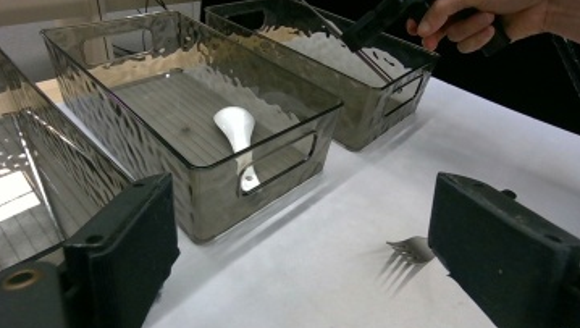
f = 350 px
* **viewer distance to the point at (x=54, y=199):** 10.4 in
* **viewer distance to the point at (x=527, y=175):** 15.5 in
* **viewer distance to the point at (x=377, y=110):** 14.0 in
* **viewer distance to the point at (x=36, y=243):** 9.2 in
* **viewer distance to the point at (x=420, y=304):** 9.7 in
